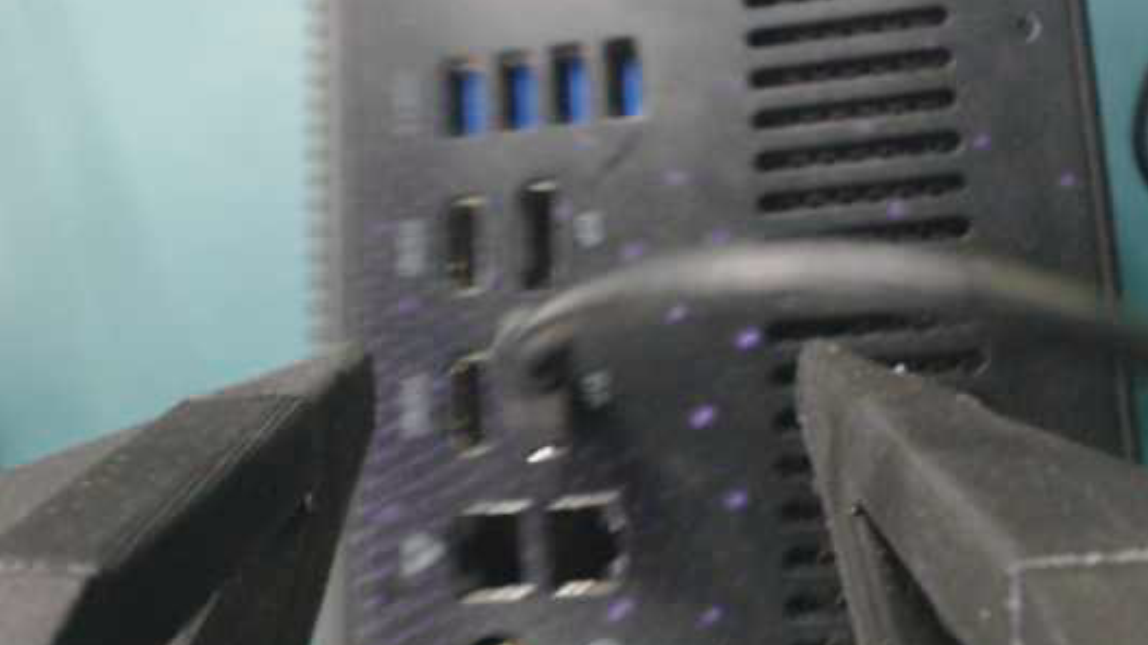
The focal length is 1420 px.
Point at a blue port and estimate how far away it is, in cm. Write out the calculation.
Position in the image: (517, 79)
Edges: (518, 59), (521, 126)
Apparent size = sqrt((521 - 518)**2 + (126 - 59)**2) = 67 px
Physical size ~ 1.1 cm
Distance from the camera = focal length * physical size / apparent size = 1420 * 1.1 / 67 = 23.3 cm
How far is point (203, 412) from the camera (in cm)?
12.3
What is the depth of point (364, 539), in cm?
21.8
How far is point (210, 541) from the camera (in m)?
0.106
